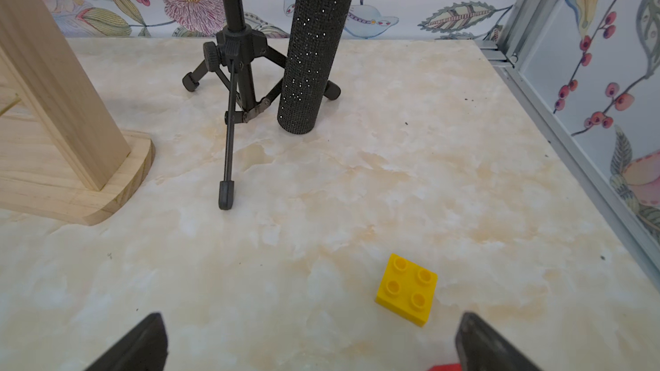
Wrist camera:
In the comparison of the tripod and the light-wood jewelry display stand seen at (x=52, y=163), the gripper's nearest is the tripod.
To be level with the yellow brick, the gripper must still advance 78 millimetres.
The horizontal offset in the image from the tool tip to the yellow brick is 62 millimetres to the right.
